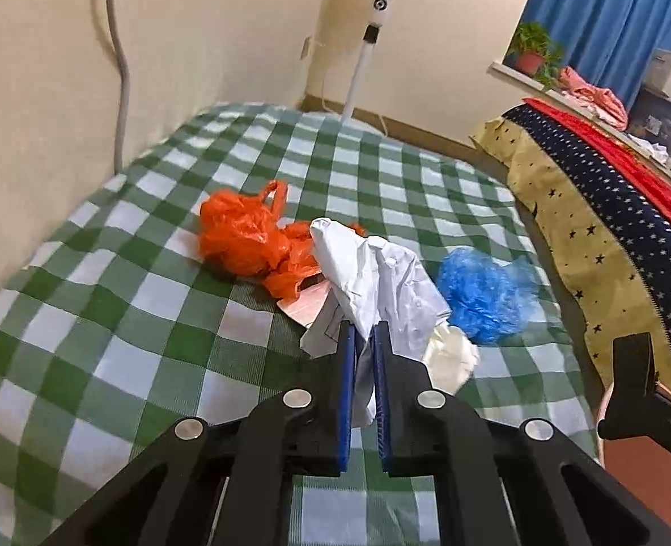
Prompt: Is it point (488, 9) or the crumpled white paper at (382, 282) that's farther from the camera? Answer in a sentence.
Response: Of point (488, 9) and the crumpled white paper at (382, 282), the one farther from the camera is point (488, 9).

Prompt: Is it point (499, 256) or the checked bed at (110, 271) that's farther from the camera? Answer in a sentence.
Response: Of point (499, 256) and the checked bed at (110, 271), the one farther from the camera is point (499, 256).

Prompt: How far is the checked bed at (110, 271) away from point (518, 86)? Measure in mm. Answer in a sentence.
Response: The 3D distance between the checked bed at (110, 271) and point (518, 86) comes to 1647 mm.

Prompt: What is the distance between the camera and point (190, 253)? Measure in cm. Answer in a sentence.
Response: The depth of point (190, 253) is 24.3 cm.

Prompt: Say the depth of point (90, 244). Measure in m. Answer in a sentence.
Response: Point (90, 244) sits 0.211 m from the camera.

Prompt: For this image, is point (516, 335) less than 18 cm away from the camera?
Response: no

